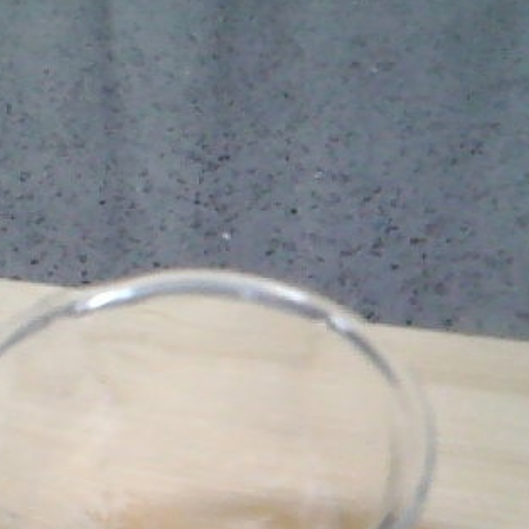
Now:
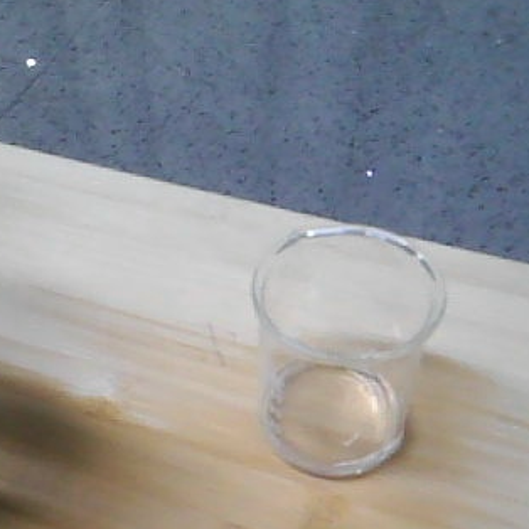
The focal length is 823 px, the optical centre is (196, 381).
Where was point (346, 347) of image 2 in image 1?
[216, 519]
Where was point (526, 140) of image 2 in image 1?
[436, 177]
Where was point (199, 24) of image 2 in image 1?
out of view
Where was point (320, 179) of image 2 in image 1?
[156, 249]
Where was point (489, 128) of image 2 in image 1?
[383, 167]
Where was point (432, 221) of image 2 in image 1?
[328, 293]
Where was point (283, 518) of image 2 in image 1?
out of view
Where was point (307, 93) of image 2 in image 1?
[130, 143]
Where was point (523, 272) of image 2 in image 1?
[491, 351]
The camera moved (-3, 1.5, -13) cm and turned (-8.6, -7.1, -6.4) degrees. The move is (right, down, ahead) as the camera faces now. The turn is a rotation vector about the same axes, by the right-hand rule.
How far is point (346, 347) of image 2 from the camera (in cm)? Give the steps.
In image 1: (216, 519)
Lens distortion: small
Without the rotation = (216, 519) rotated by (8.6, 7.1, 6.4) degrees = (309, 402)
Disparity in y = 402 − 347 = 55 px
Pixels from centre = 402 − 381 = 21 px
Depth = (focal length × move down − pixels from centre × move ahead) ÷ disparity = (823 × 1.5 − 21 × (-13)) ÷ 55 = (1234.5 − (-273)) ÷ 55 = 1507.5 ÷ 55 = 27.4 cm
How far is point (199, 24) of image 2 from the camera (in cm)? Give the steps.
In image 1: out of view, so can't triangulate
Depth by eye ≈ 44.0 cm
